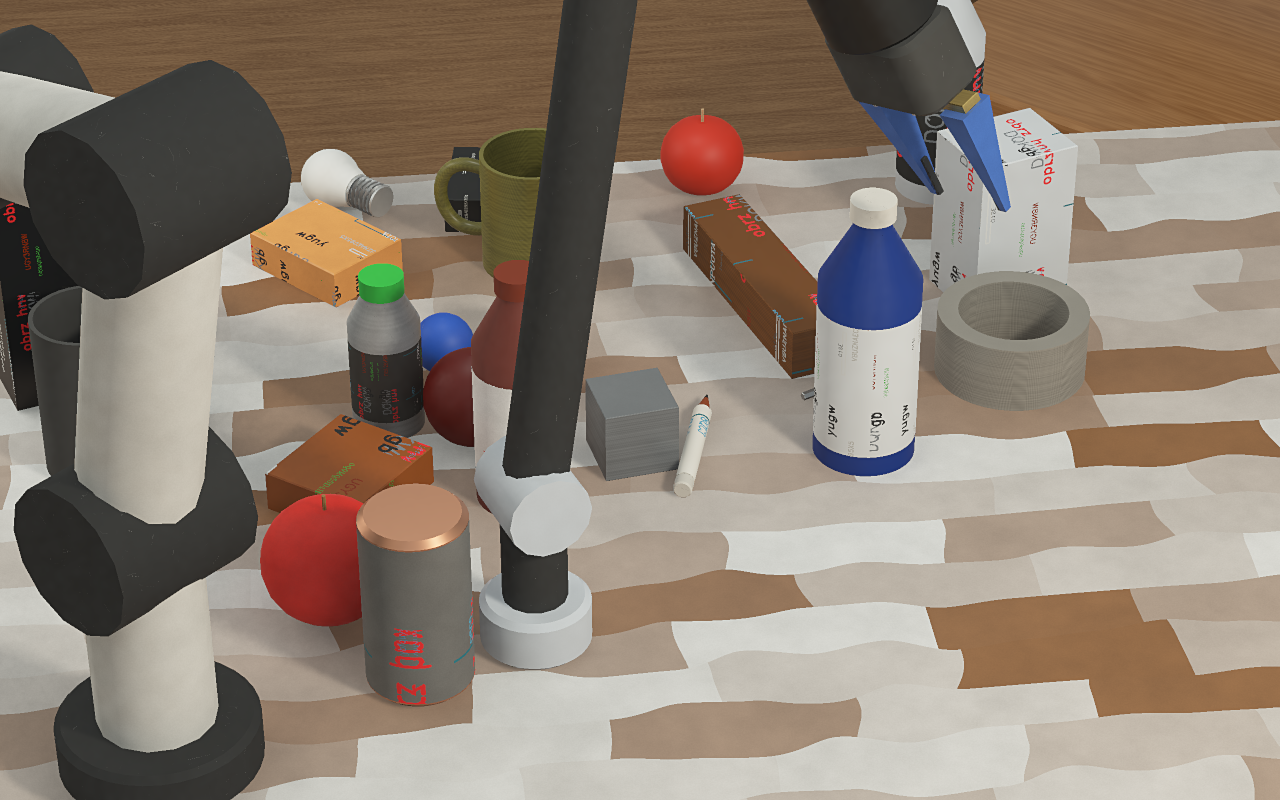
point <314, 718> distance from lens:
190 centimeters
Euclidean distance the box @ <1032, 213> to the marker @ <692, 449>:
32 centimeters
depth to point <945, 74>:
185 centimeters
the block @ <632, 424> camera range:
209 centimeters
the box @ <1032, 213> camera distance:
224 centimeters
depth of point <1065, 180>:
224 centimeters
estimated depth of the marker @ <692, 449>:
212 centimeters
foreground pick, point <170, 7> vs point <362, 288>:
Point <362, 288>
